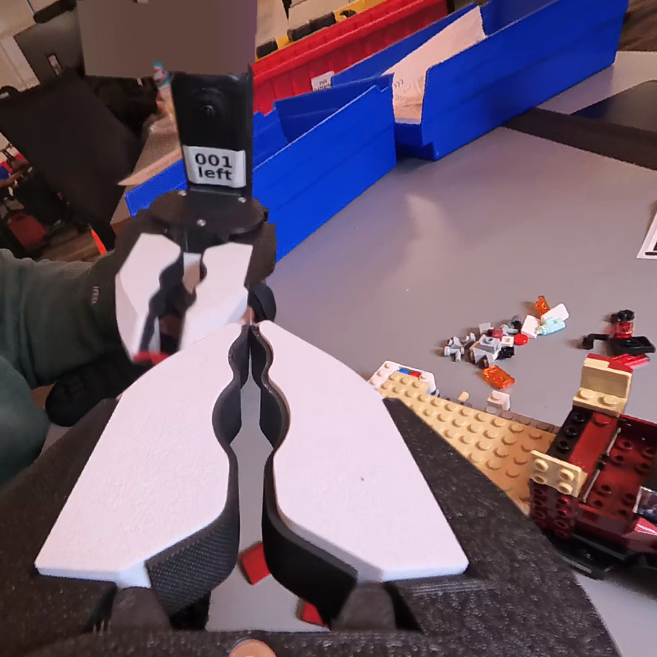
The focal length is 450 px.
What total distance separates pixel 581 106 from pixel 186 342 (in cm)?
56.7

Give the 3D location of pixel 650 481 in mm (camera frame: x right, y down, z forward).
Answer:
(97, 49, 158)

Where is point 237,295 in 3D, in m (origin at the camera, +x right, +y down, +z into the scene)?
(-0.050, -0.016, 0.226)

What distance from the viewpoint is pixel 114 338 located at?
37.9 centimetres

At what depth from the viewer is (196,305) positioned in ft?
0.70

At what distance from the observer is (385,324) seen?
0.36 metres

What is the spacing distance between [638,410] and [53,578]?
0.27 meters

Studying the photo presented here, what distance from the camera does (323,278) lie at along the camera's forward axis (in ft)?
1.45

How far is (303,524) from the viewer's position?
6.8cm

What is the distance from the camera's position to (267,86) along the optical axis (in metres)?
0.79

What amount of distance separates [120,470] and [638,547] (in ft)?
0.61

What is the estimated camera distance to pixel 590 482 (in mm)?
187

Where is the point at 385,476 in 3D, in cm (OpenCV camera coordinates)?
(0.9, 2.6, 7.9)

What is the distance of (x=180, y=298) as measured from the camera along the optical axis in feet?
0.90

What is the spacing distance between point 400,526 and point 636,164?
1.548ft

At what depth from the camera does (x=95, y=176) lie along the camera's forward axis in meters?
1.16
